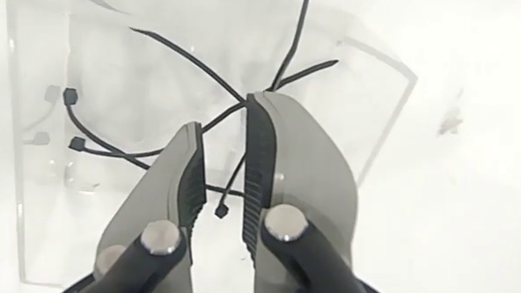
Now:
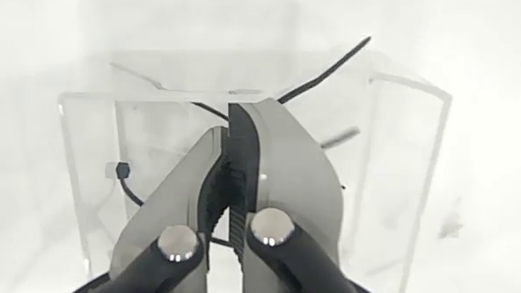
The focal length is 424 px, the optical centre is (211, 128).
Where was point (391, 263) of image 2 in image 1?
[382, 163]
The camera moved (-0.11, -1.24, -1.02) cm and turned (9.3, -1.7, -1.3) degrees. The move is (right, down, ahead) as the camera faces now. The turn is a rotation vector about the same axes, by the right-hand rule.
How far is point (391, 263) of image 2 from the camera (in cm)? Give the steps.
Match in image 1: (382, 163)
Lens distortion: small
With the camera's turn undone = (382, 163) rotated by (-9.3, 1.7, 1.3) degrees = (400, 239)
Disparity in y = 239 − 263 = -24 px
Pixels from centre = 239 − 128 = 111 px
Depth = (focal length × move down − pixels from centre × move ahead) / disparity = (424 × (-1.24) − 111 × (-1.02)) / (-24) = (-525.76 − (-113.22)) / (-24) = -412.54 / (-24) = 17.2 cm
